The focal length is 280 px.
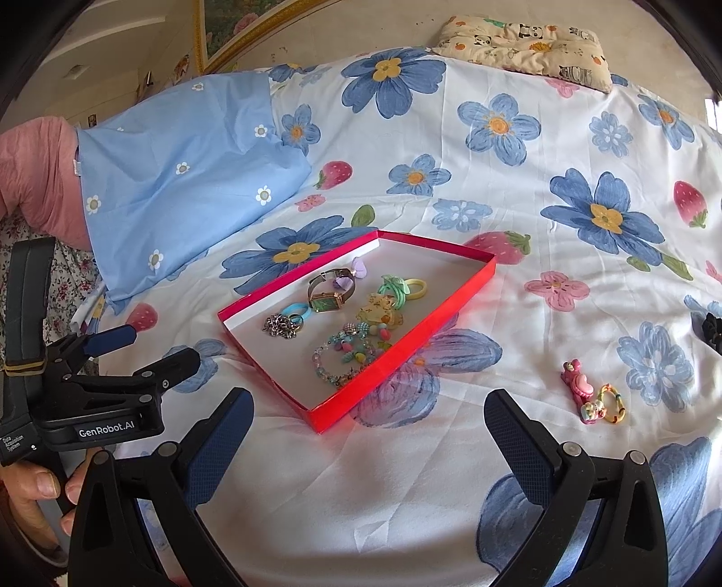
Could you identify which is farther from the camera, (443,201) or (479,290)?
(443,201)

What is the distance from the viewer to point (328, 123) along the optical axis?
0.639m

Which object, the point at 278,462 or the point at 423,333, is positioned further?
the point at 423,333

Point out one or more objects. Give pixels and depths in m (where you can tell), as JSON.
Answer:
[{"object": "black hair clip", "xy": [713, 332]}, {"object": "silver chain", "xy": [280, 325]}, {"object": "patterned cushion", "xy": [524, 45]}, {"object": "yellow ring clip", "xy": [609, 402]}, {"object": "gold watch", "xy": [327, 300], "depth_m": 0.313}, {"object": "shallow red tray", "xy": [433, 325], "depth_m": 0.247}]

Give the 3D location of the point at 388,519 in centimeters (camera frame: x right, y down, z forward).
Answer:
(1.1, 10.8, 11.4)

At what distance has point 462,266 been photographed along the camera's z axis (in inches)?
14.01

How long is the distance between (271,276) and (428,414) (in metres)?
0.339

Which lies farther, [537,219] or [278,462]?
[537,219]

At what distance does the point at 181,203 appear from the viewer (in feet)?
1.741

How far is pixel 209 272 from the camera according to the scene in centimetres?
46.5

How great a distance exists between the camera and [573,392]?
16.3cm

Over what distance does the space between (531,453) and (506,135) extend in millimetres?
611

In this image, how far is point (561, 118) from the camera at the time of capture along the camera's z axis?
37.4 cm

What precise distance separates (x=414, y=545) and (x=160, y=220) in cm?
72.9

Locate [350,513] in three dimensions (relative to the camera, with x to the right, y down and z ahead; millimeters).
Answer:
(-9, 109, 119)

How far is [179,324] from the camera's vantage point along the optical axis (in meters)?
0.344

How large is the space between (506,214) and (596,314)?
285mm

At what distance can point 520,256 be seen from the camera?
348 millimetres
